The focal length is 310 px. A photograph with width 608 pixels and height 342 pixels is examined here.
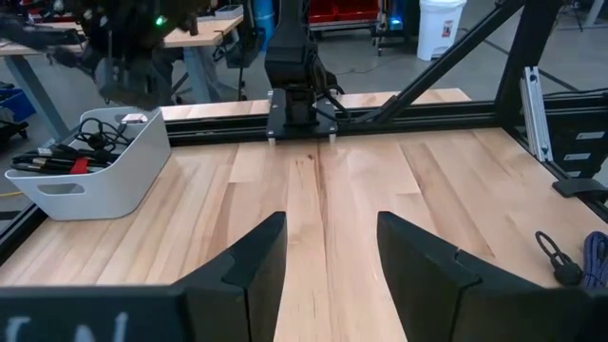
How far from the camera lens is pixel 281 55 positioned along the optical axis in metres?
0.459

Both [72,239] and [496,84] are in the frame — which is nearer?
[72,239]

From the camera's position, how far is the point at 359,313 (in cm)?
29.2

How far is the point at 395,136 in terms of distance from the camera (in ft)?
1.796

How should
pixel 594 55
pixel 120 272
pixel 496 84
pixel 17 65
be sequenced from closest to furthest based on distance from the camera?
pixel 120 272 < pixel 17 65 < pixel 496 84 < pixel 594 55

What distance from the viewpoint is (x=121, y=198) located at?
40.2 cm

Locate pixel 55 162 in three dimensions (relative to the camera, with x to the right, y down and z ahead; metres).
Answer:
(-0.346, -0.015, 0.419)

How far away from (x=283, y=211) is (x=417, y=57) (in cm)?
351.9

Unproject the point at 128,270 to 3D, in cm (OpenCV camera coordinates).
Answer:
(-20.2, 11.0, 34.7)

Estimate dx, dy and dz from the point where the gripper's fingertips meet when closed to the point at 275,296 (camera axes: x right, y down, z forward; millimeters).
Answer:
(-19, 15, -24)

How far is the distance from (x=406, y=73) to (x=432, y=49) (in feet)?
1.878

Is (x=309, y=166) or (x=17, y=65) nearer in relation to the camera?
(x=309, y=166)

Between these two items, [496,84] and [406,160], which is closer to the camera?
[406,160]

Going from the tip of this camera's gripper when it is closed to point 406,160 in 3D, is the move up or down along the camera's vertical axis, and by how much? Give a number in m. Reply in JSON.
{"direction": "up", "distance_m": 0.041}

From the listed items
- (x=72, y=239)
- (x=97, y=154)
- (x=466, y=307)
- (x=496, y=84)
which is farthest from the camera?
(x=496, y=84)

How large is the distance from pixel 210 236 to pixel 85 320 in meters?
0.363

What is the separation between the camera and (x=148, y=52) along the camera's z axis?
12.28 inches

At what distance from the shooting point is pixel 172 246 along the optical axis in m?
0.372

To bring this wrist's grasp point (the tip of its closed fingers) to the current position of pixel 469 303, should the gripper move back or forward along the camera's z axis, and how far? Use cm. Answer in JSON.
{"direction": "back", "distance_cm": 5.2}

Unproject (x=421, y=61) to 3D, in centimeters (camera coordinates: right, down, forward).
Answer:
(124.2, -122.0, 331.8)

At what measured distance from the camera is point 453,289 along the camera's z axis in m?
0.062

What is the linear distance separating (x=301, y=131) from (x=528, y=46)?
37.6cm

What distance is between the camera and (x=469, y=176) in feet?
1.458

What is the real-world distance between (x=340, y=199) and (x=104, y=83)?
0.971 ft

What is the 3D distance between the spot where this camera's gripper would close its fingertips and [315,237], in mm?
267

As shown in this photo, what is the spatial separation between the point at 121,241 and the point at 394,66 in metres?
3.294

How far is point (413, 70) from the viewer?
3085 millimetres
